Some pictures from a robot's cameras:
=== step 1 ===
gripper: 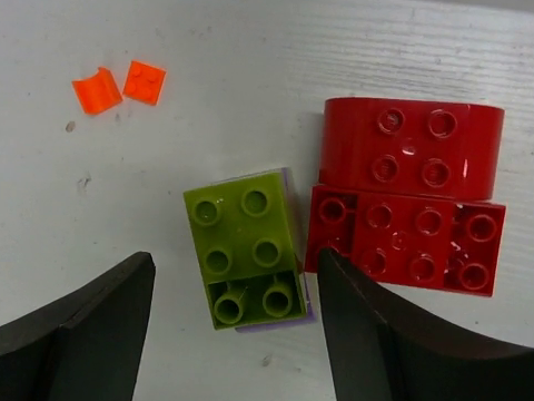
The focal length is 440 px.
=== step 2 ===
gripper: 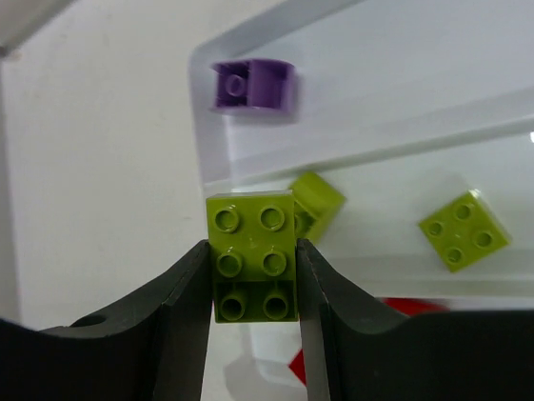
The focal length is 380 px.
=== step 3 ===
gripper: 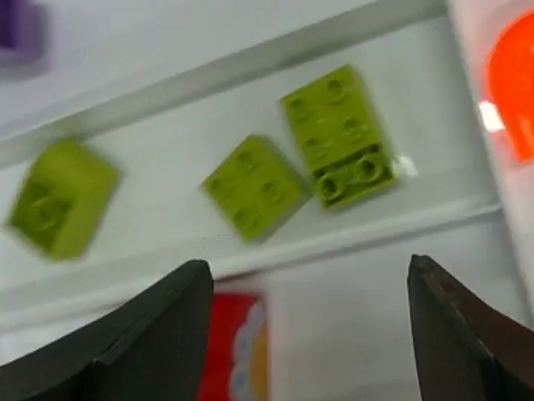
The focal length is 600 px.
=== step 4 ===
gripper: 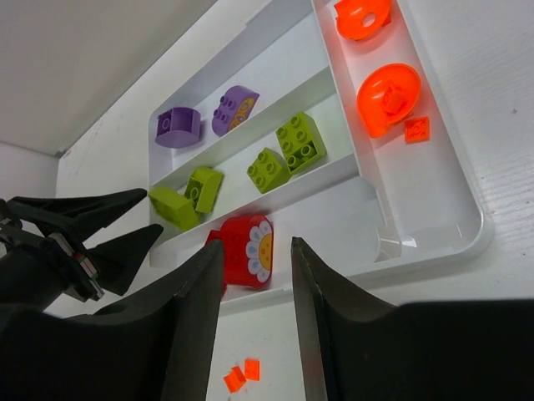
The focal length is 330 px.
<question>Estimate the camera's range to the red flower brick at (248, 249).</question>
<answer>27.8 centimetres</answer>
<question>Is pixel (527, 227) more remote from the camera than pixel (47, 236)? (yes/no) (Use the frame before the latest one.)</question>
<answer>no</answer>
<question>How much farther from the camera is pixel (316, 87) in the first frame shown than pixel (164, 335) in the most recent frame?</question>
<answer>12.1 centimetres</answer>
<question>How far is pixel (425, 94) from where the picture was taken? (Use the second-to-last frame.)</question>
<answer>22.7 centimetres</answer>
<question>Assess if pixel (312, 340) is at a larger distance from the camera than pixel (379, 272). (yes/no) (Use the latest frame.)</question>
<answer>no</answer>
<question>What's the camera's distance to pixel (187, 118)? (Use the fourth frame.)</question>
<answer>38.7 centimetres</answer>
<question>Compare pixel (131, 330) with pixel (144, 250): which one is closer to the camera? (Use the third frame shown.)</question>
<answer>pixel (131, 330)</answer>
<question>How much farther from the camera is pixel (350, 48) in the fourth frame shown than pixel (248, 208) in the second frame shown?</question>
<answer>15.2 centimetres</answer>
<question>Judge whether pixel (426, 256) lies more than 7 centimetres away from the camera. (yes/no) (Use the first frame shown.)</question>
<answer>yes</answer>
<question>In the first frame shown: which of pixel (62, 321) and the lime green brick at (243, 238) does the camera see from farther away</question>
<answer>the lime green brick at (243, 238)</answer>
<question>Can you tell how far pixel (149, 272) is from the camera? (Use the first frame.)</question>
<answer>14.2 centimetres</answer>
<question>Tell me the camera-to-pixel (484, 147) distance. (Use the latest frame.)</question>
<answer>21.1 centimetres</answer>
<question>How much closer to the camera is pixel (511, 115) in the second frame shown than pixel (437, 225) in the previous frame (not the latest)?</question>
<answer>3.2 centimetres</answer>
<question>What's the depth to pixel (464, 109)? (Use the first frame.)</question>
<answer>14.6 centimetres</answer>
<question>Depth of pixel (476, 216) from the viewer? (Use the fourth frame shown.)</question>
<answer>20.4 centimetres</answer>
